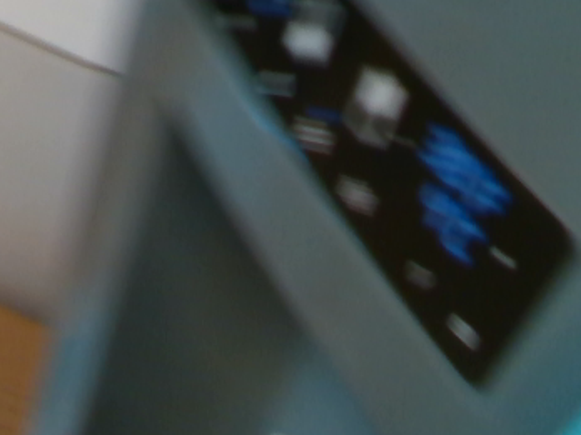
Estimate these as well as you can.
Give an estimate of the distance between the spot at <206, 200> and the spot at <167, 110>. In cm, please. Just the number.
3.5

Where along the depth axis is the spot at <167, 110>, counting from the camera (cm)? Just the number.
23.6

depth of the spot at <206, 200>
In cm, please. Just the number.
26.4

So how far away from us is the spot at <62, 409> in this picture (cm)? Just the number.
31.7

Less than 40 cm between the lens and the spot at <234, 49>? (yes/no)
yes

